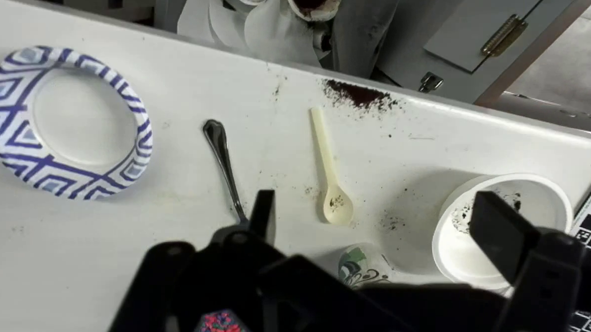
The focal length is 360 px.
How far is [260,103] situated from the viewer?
379 millimetres

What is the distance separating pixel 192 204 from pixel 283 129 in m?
0.140

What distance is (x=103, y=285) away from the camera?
0.470 metres

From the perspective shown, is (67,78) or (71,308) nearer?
(67,78)

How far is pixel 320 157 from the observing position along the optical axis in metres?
0.407

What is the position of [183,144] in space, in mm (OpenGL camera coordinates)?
(-119, 23, -393)

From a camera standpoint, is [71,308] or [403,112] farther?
[71,308]

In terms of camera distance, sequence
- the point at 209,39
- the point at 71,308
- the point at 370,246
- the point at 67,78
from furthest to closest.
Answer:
the point at 209,39
the point at 71,308
the point at 370,246
the point at 67,78

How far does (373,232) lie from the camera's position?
454 mm

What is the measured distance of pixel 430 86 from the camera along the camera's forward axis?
1.806ft

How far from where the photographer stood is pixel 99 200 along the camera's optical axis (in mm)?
418

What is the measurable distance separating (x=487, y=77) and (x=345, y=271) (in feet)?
0.978

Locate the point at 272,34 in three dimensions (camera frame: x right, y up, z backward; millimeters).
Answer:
(-52, 292, -817)

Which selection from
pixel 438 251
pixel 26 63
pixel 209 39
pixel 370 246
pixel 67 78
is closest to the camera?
pixel 26 63

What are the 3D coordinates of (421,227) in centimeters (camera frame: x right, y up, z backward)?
(15.8, -7.7, -45.3)

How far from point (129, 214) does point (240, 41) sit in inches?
19.45

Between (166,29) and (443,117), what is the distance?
49.3 centimetres

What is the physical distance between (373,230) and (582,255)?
1.146ft

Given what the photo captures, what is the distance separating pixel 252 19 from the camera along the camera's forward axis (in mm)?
783

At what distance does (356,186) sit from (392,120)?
3.42 inches

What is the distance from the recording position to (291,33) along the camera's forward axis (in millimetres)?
840

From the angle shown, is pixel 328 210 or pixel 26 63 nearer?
pixel 26 63

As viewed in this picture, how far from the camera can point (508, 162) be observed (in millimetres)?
419
